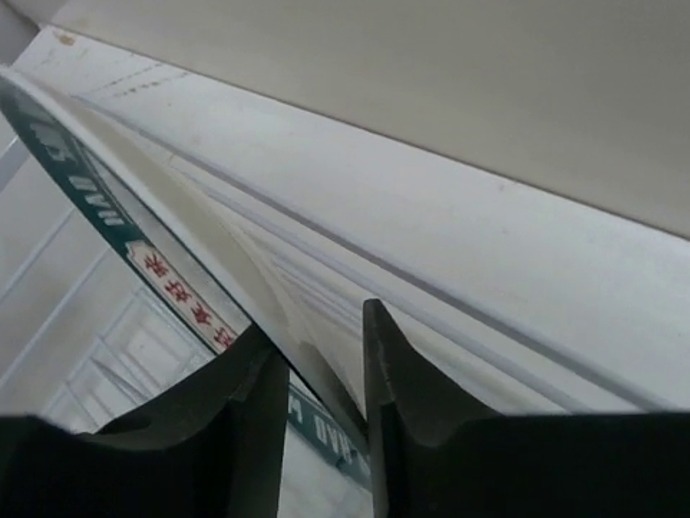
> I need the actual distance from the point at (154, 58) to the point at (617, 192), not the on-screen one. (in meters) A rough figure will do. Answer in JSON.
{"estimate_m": 0.36}
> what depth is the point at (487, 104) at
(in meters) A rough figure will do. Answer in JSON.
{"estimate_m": 0.23}
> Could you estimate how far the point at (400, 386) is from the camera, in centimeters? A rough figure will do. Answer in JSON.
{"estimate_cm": 9}
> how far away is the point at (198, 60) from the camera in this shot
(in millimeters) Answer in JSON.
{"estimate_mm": 390}
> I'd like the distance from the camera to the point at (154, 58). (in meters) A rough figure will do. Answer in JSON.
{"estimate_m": 0.44}
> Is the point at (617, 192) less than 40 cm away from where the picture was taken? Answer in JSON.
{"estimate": true}
